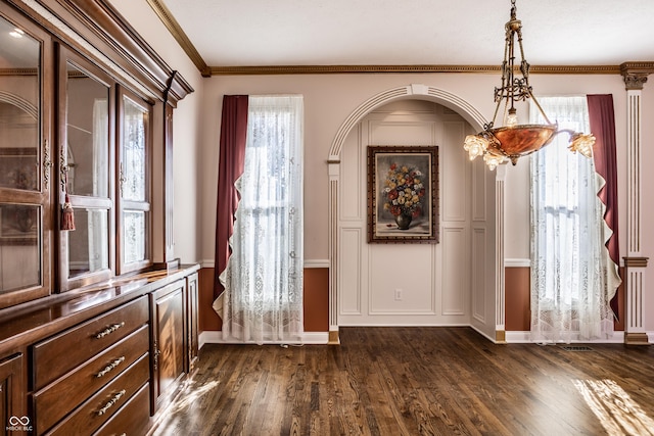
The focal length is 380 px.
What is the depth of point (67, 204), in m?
1.852
